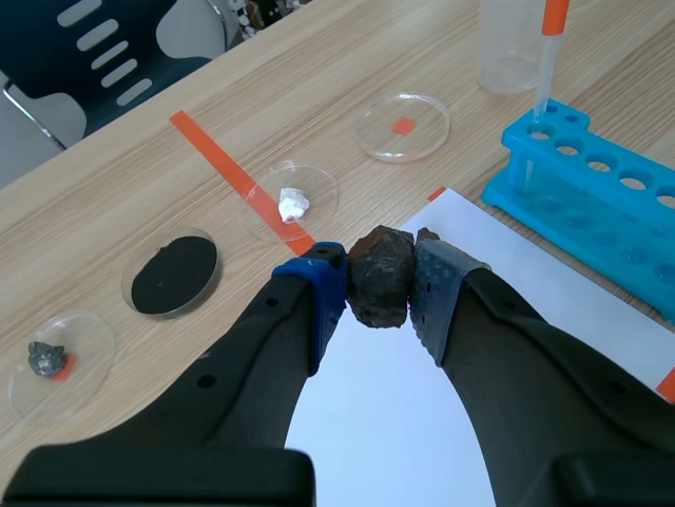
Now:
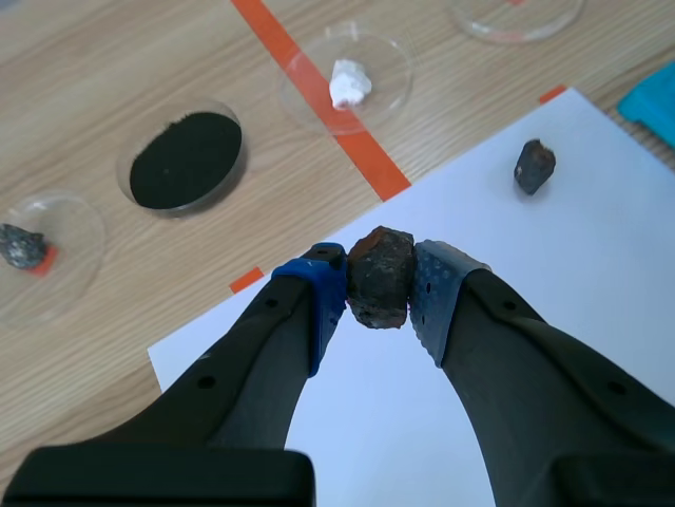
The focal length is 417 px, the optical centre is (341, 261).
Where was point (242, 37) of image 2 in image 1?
[210, 178]
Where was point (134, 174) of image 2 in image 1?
[134, 290]
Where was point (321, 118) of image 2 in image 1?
[275, 231]
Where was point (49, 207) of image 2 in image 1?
[67, 325]
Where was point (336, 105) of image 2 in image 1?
[285, 220]
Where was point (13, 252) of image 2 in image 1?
[41, 364]
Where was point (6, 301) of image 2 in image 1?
[34, 405]
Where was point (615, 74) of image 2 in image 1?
[477, 175]
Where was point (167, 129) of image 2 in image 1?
[158, 252]
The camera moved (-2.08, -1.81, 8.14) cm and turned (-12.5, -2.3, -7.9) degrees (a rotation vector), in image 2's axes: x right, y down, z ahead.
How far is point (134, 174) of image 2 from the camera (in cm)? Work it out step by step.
Same point in image 1: (134, 290)
Lens distortion: small
Corrected for the turn = (134, 290) rotated by (12.5, 2.3, 7.9) degrees = (156, 171)
Shift in x = 156 - 134 = 22 px
Pixels from centre = 156 - 341 = -185 px
Depth = (focal length × move right - pixels from centre × move ahead) / shift = (417 × (-2.08) - (-185) × 8.14) / 22 = (-867.36 - (-1505.9)) / 22 = 638.54 / 22 = 29.0 cm
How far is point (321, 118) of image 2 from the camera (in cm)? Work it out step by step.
Same point in image 1: (275, 231)
Lens distortion: small
Corrected for the turn = (275, 231) rotated by (12.5, 2.3, 7.9) degrees = (301, 129)
Shift in x = 301 - 321 = -20 px
Pixels from centre = 301 - 341 = -40 px
Depth = (focal length × move right - pixels from centre × move ahead) / shift = (417 × (-2.08) - (-40) × 8.14) / (-20) = (-867.36 - (-325.6)) / (-20) = -541.76 / (-20) = 27.1 cm
